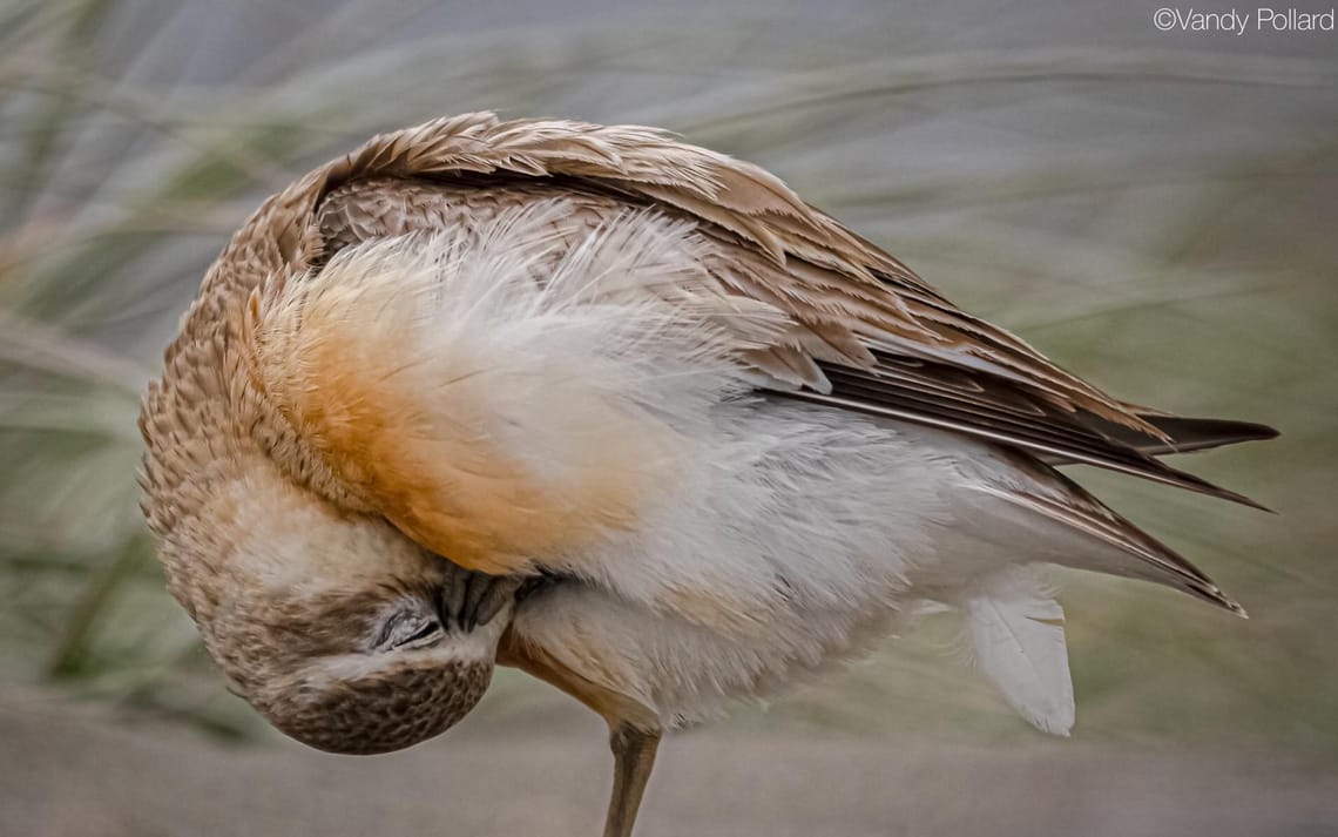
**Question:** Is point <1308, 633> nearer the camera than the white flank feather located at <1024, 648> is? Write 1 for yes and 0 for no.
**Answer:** 0

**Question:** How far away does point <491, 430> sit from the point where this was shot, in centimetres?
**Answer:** Point <491, 430> sits about 31 cm away.

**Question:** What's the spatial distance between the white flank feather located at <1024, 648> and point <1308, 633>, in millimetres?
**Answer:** About 134 mm, straight-line.

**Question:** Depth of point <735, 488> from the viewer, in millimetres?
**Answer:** I'd say 316 mm.

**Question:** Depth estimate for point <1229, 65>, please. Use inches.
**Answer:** I'd estimate 18 in.

